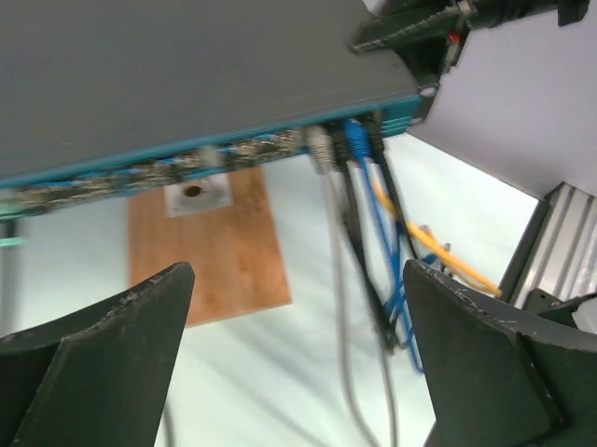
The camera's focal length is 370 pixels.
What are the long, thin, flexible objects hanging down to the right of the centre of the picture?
They are cables.
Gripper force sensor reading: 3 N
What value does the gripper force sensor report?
The gripper force sensor reports 3 N.
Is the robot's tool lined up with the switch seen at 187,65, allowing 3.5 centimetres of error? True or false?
false
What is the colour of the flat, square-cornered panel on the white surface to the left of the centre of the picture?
The panel is brown.
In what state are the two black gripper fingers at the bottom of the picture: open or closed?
Open
